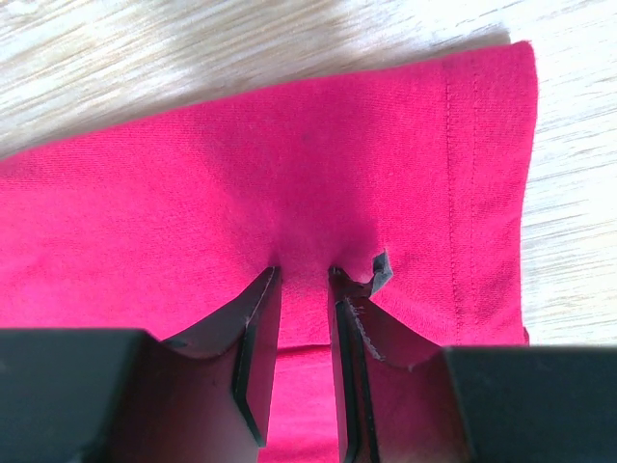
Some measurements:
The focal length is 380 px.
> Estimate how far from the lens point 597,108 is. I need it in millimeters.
109 mm
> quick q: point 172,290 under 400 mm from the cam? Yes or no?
yes
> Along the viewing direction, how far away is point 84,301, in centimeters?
16.5 cm
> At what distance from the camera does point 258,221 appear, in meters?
0.137 m
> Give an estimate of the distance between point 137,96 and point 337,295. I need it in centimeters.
8.7 cm
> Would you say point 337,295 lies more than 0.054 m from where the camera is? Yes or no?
yes
